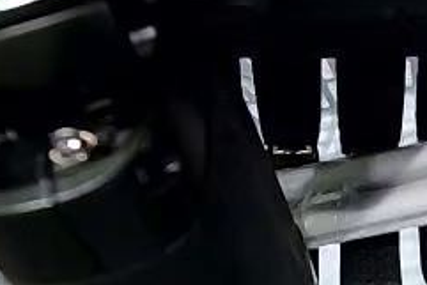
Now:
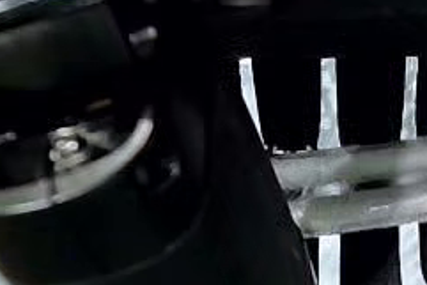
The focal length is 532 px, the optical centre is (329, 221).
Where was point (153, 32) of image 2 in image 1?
on the gripper
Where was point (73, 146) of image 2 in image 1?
on the gripper
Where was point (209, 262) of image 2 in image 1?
on the gripper
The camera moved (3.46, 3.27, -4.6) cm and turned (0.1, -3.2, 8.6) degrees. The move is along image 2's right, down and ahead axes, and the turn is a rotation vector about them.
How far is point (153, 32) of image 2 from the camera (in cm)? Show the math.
Match in image 1: it moves with the camera, so can't triangulate
Depth by eye ≈ 5.6 cm
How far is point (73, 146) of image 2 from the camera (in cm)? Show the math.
Match in image 1: it moves with the camera, so can't triangulate
Depth by eye ≈ 5.4 cm
